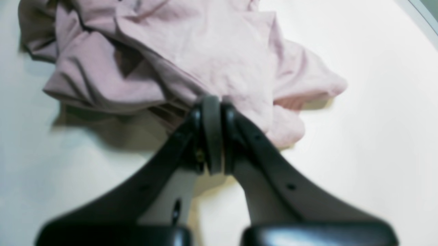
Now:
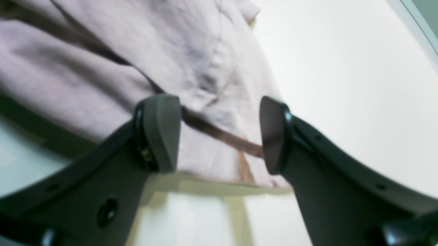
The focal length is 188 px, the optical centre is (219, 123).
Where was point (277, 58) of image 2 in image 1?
[359, 116]
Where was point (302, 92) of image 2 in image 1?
[384, 146]
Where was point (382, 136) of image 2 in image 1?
out of view
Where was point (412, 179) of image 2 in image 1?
out of view
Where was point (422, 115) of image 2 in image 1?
out of view
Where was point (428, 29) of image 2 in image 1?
out of view
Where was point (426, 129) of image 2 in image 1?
out of view
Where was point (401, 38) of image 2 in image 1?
out of view
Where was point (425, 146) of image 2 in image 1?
out of view
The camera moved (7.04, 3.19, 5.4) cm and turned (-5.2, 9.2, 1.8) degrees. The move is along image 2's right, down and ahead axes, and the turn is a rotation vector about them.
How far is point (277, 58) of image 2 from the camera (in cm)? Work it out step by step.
In image 1: (359, 116)
Lens distortion: small
With the camera's turn undone = (359, 116) rotated by (5.2, -9.2, -1.8) degrees = (317, 97)
Disparity in x = 317 - 277 = 40 px
Pixels from centre = 317 - 219 = 98 px
Depth = (focal length * move right - pixels from centre * move ahead) / disparity = (188 * 7.04 - 98 * 5.4) / 40 = (1323.52 - 529.2) / 40 = 794.32 / 40 = 19.9 cm
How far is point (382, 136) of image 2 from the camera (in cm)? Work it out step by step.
In image 1: out of view, so can't triangulate
Depth ~ 21.3 cm
